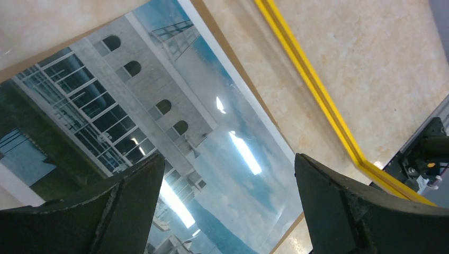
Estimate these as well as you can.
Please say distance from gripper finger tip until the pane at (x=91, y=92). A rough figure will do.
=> 20 centimetres in a straight line.
